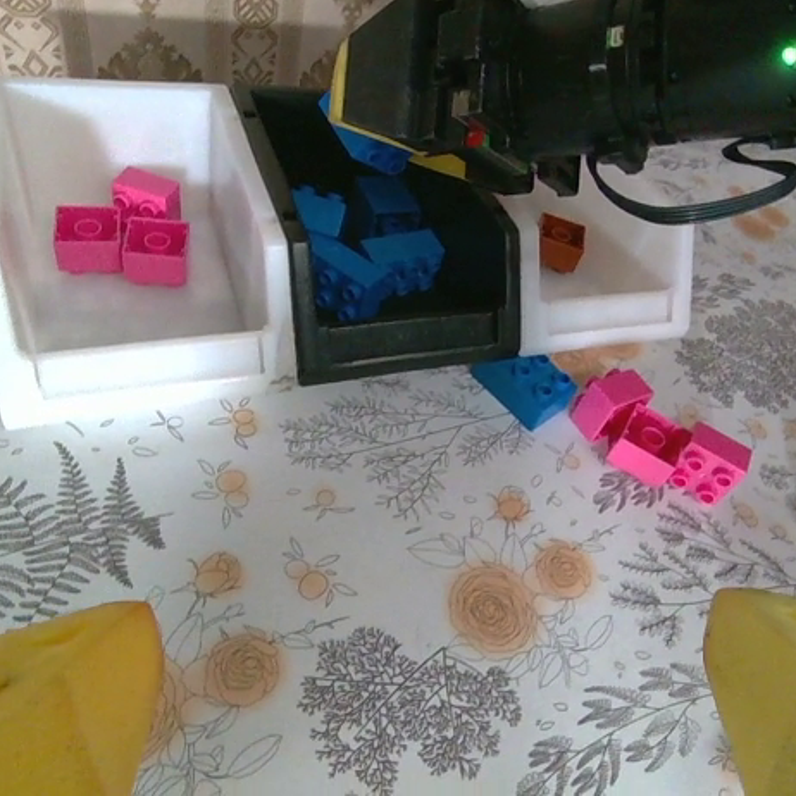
Which way, right or left, should a helper shove the blue brick at pixel x=529, y=386, as seen by the camera, so the gap between it and the gripper grows?
Answer:
right
Between the blue brick at pixel x=529, y=386 and the image centre, which has the smaller pixel x-coordinate, the centre or the object?
Answer:
the centre
